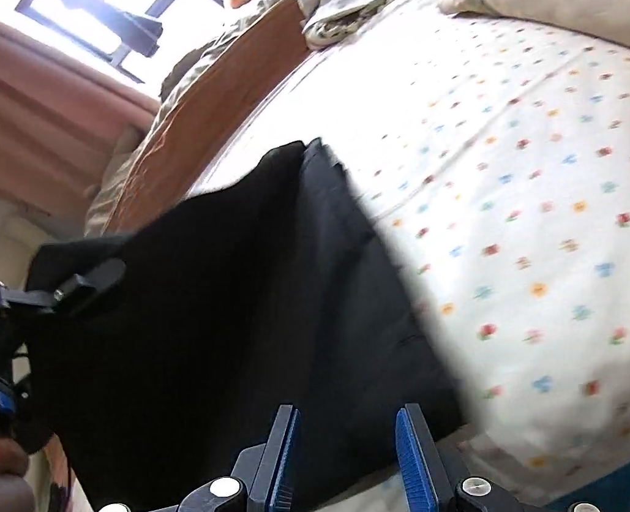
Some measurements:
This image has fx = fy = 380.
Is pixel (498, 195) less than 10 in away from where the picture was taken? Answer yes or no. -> yes
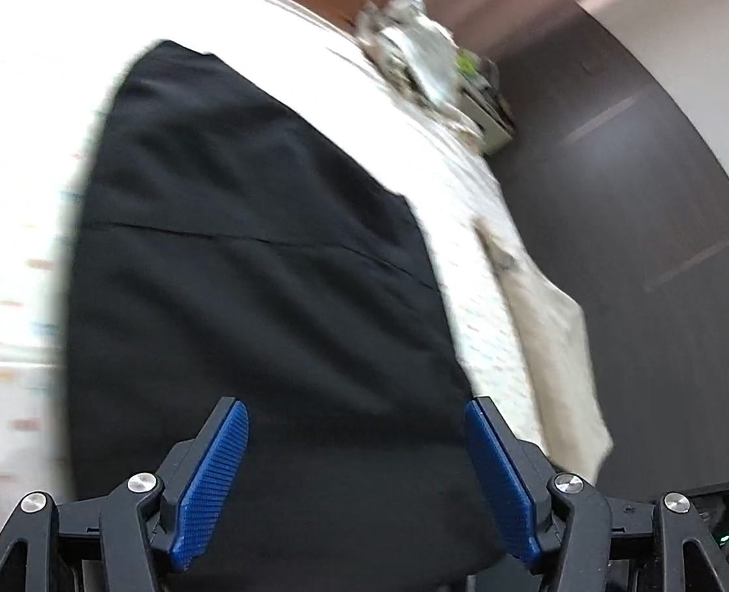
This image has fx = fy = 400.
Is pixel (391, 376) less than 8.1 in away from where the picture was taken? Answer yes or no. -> no
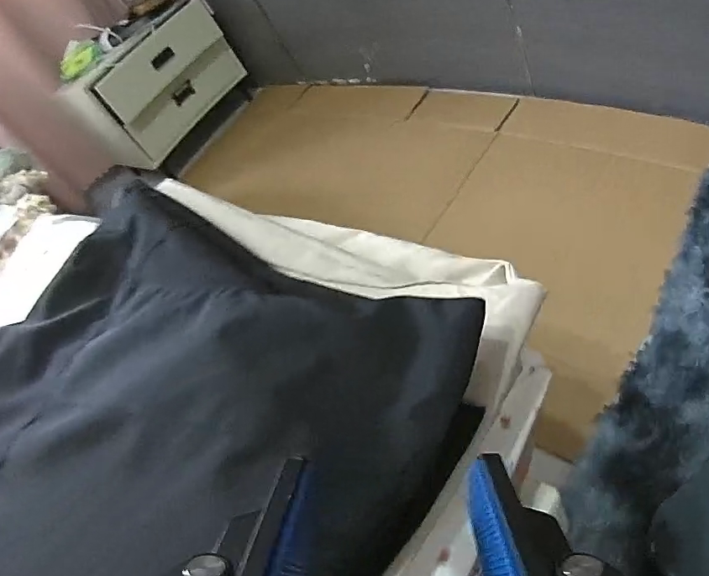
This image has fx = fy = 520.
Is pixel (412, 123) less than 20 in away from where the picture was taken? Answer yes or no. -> no
